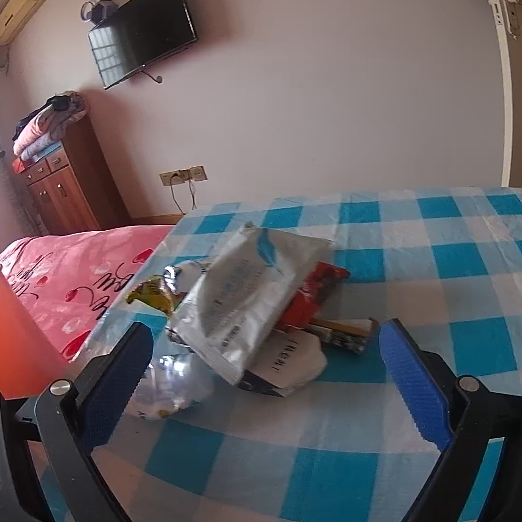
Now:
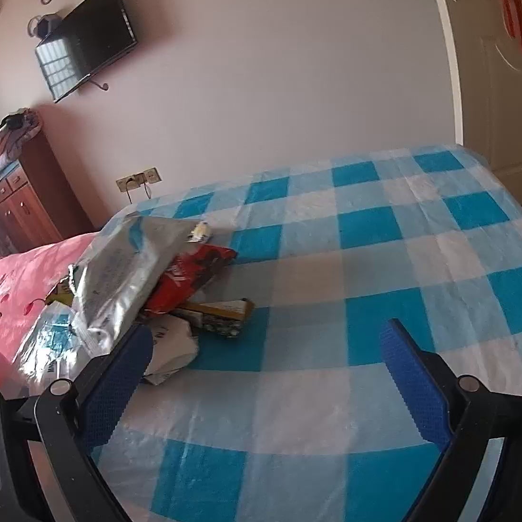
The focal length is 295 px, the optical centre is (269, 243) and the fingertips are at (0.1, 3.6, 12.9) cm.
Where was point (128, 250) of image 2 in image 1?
[258, 262]
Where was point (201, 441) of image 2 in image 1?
[333, 447]
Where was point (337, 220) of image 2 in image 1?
[431, 251]
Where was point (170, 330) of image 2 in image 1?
[301, 344]
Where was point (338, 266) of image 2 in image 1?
[440, 293]
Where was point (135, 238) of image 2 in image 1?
[265, 250]
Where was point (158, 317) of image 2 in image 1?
[292, 332]
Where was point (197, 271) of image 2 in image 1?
[318, 288]
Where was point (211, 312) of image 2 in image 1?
[340, 329]
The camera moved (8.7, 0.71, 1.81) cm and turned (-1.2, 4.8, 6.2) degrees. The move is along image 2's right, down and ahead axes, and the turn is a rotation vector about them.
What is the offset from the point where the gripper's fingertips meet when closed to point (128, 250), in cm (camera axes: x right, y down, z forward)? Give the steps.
Match in image 1: (258, 262)
Lens distortion: too large to triangulate
Depth ≈ 22.1 cm
Right of the camera ≈ -11.4 cm
Down from the camera ≈ 0.5 cm
Offset = (right, down, depth) - fingertips = (-11.4, 0.5, 22.1) - (0.1, 3.6, 12.9) = (-11.5, -3.1, 9.2) cm
Between the fingers? no
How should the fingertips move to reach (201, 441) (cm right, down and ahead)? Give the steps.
Match in image 1: (333, 447)
Lens distortion: too large to triangulate
Depth ≈ 14.9 cm
Right of the camera ≈ -4.2 cm
Down from the camera ≈ 12.2 cm
Offset = (right, down, depth) - fingertips = (-4.2, 12.2, 14.9) - (0.1, 3.6, 12.9) = (-4.3, 8.6, 2.0) cm
Between the fingers? no
